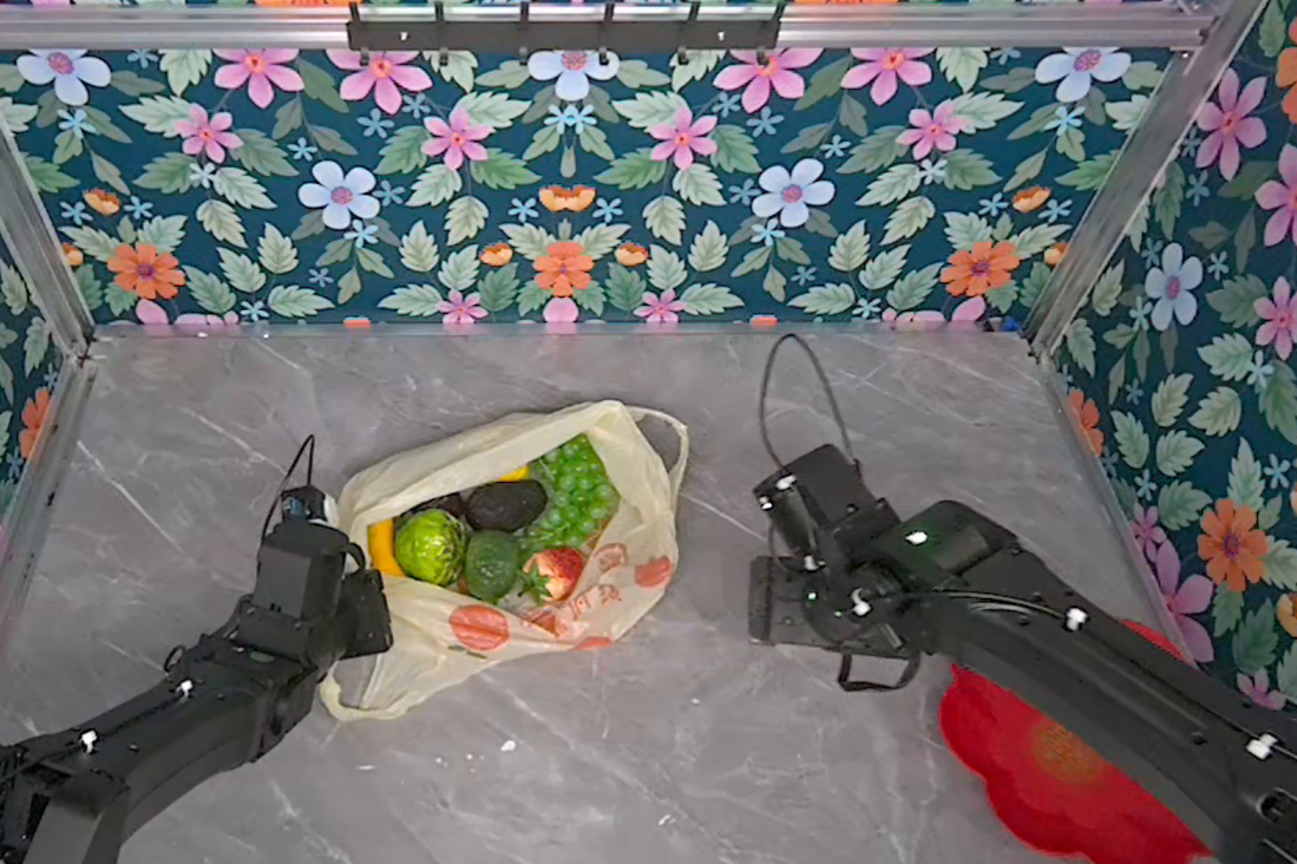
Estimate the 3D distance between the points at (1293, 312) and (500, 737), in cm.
79.4
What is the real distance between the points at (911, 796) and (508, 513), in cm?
44.3
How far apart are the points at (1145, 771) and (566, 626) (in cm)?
52.6
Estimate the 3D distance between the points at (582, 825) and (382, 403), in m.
0.51
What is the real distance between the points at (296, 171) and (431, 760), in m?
0.63
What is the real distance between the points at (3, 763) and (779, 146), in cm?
91.7
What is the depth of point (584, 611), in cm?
96.5
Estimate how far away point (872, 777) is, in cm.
89.3
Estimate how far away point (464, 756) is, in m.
0.90
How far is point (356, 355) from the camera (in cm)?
121.8
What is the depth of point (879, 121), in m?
1.06
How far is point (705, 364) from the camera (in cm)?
120.9
